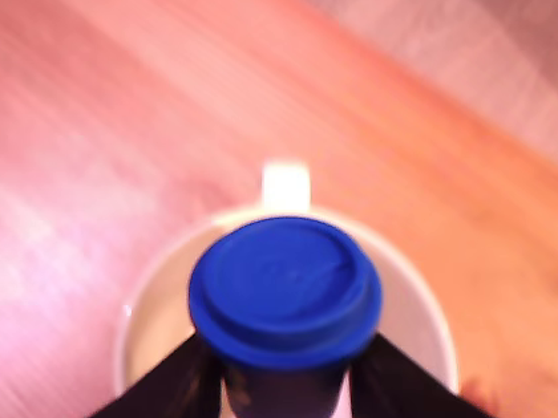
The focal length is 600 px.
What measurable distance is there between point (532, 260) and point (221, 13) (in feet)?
0.585

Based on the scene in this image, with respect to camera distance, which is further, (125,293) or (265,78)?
(265,78)

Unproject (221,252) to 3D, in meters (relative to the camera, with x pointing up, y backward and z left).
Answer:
(-0.008, -0.107, 0.010)

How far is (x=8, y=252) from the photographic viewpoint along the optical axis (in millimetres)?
226

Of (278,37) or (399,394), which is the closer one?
(399,394)

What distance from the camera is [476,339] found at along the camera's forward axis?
23.3 cm

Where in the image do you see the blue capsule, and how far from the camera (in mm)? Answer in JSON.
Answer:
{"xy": [283, 305], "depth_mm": 98}

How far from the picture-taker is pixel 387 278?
160 mm

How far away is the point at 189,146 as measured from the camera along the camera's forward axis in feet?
0.834

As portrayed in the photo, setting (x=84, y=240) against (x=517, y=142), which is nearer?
(x=84, y=240)

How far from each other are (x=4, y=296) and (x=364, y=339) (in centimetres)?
16.6

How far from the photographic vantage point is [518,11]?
1.316 metres

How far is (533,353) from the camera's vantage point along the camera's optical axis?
233 millimetres

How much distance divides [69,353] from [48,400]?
0.055 ft

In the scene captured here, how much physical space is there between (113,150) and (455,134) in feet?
0.494

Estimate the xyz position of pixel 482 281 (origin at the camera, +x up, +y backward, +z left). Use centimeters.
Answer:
(-2.9, -24.4, -8.1)

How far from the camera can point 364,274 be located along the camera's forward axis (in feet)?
0.340

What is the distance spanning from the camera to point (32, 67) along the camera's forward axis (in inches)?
10.33
